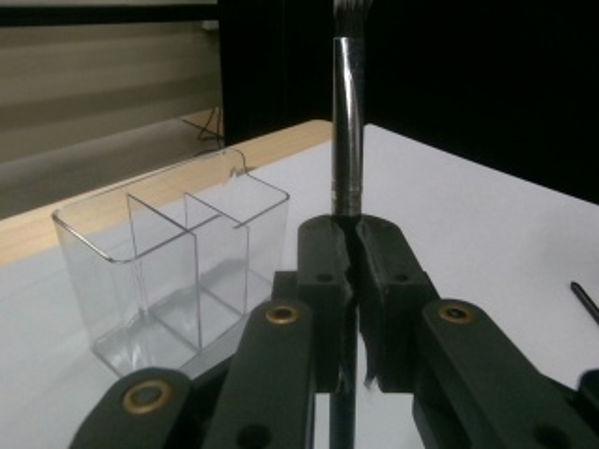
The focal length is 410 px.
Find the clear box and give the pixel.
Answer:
(171, 260)

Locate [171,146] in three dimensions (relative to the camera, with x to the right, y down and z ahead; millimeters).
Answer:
(-624, -379, 1990)

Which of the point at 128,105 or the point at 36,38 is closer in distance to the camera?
the point at 36,38

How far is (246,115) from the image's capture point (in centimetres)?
147.5

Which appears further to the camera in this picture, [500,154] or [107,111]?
[107,111]

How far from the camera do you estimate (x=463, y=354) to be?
61 millimetres

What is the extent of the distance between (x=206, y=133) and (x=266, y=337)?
2.184 m

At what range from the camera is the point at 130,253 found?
0.793 feet

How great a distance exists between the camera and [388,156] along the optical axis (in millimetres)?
557

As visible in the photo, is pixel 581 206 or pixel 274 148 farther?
pixel 274 148

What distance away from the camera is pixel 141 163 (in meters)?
1.841

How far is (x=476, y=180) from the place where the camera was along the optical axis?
20.53 inches

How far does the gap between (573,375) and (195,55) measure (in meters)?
1.703

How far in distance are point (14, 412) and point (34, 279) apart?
0.109 meters

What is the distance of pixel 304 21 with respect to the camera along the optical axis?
1298mm

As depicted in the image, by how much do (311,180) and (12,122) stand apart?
3.928 ft

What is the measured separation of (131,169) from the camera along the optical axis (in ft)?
5.886

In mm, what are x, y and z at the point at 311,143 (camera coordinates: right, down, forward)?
(19, -125, 622)
